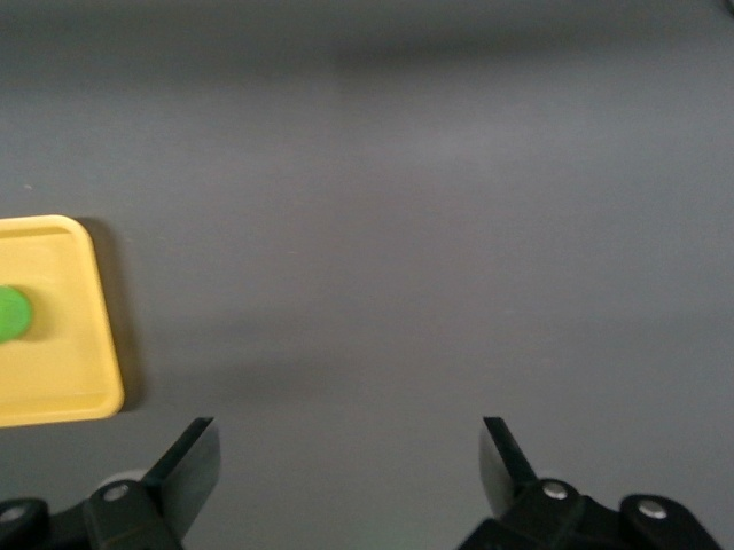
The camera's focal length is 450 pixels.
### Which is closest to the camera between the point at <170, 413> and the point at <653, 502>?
The point at <653, 502>

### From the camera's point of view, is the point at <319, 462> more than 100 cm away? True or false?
False

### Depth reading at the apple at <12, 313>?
Roughly 53.1 cm

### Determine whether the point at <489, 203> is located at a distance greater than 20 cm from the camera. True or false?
True

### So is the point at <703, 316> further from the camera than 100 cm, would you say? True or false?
False

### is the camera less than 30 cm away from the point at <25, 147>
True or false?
False

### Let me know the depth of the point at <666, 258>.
Roughly 57.1 cm

